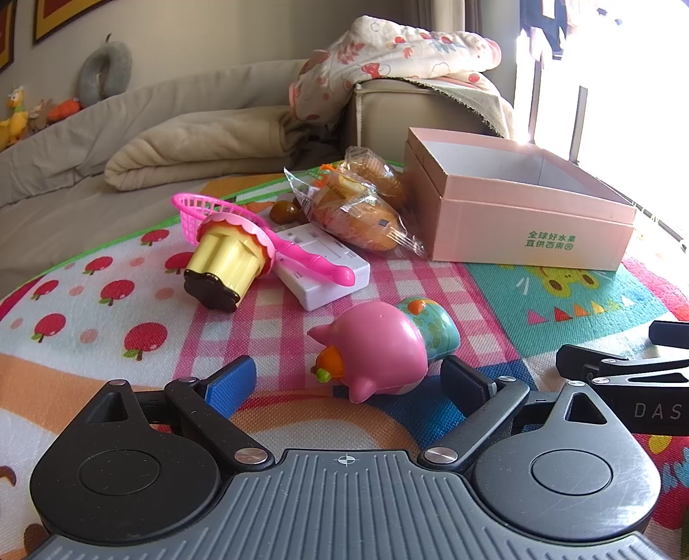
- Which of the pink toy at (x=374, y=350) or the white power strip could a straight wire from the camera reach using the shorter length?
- the pink toy
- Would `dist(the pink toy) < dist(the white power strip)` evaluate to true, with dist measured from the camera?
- yes
